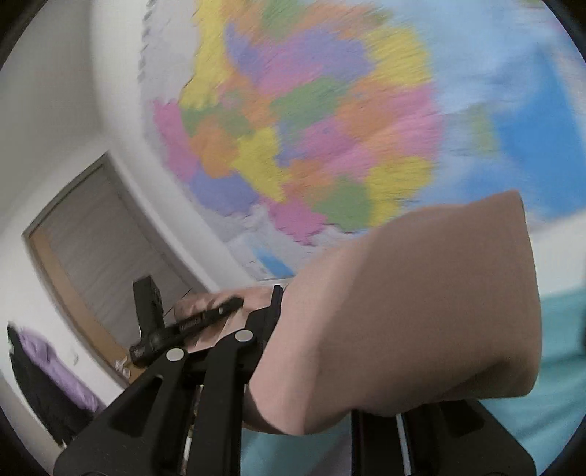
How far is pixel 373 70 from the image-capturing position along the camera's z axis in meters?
0.143

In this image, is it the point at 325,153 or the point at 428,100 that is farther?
the point at 325,153

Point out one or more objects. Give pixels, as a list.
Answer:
- teal bedcover [564,395]

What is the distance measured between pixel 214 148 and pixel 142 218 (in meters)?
1.169

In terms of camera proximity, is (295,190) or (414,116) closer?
(414,116)

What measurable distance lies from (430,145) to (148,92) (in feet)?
1.886

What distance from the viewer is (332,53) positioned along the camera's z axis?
0.491 ft

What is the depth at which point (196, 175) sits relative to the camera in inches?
19.05

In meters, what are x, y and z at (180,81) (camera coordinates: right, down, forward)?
(-0.197, -0.276, 0.289)

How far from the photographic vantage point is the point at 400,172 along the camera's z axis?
0.198 metres

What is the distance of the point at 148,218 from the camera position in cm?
122.4

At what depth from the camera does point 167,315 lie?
1.186 metres

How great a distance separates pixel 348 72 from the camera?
15.7cm

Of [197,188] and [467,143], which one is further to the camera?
[197,188]

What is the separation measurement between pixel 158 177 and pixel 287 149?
66.3 centimetres

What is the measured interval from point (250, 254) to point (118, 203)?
3.863 ft

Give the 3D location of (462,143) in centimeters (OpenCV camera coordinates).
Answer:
(14.3, -8.0, 13.7)

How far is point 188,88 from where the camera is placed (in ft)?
0.953
